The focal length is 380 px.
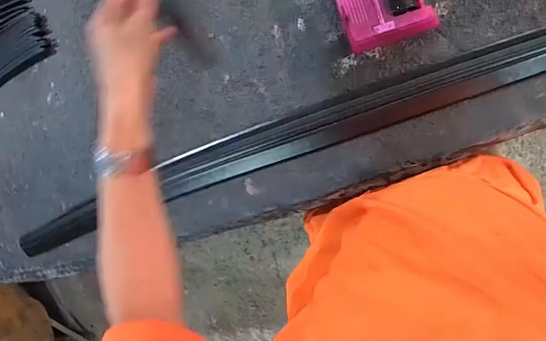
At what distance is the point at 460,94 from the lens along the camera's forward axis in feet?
1.37

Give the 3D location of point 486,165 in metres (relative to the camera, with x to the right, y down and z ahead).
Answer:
(0.301, -0.001, 0.486)

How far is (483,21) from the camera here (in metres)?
0.39

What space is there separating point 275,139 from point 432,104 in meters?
0.21

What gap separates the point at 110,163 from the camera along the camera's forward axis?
33.1 cm

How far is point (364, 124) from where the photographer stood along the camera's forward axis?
471 mm

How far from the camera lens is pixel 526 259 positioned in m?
0.26

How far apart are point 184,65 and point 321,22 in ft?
0.72

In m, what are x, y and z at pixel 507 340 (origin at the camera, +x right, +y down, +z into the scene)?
(0.140, 0.119, 0.197)

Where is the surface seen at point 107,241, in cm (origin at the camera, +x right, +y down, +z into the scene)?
(-16.3, 7.2, 34.0)

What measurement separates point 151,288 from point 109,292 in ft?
0.16

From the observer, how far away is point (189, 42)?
1.793ft

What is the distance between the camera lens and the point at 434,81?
1.407ft

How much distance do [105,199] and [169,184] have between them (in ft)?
0.83

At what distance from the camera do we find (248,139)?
533 mm

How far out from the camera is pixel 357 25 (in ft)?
1.37
